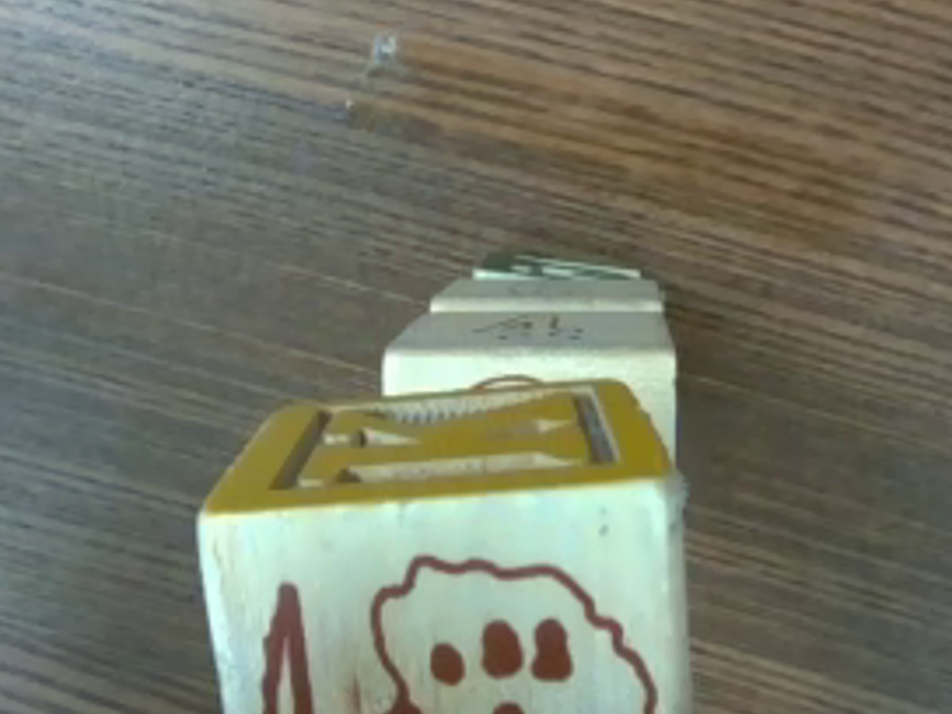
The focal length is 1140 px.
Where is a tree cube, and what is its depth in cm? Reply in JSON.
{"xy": [442, 526], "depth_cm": 7.3}
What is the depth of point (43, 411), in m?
0.22
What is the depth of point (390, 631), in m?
0.07
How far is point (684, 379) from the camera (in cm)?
20.5
